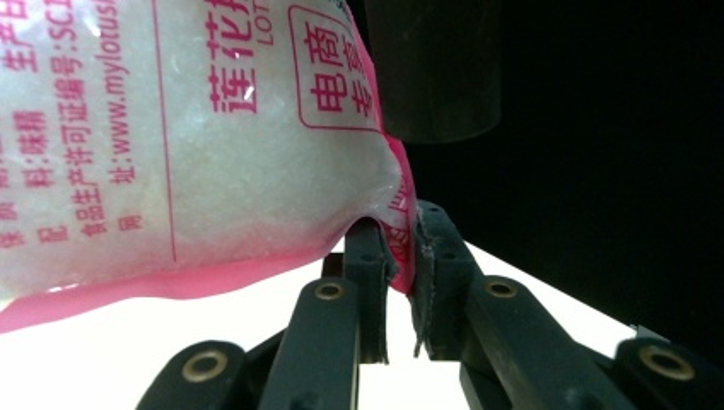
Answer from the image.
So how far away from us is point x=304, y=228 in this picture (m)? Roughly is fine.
0.09 m.
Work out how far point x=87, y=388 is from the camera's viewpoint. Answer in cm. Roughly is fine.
16 cm.
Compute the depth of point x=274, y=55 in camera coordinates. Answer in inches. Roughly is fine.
3 in.
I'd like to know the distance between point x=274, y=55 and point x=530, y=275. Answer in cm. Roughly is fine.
30 cm.
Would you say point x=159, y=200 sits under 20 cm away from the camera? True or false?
True.
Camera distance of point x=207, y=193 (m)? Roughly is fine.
0.08 m.
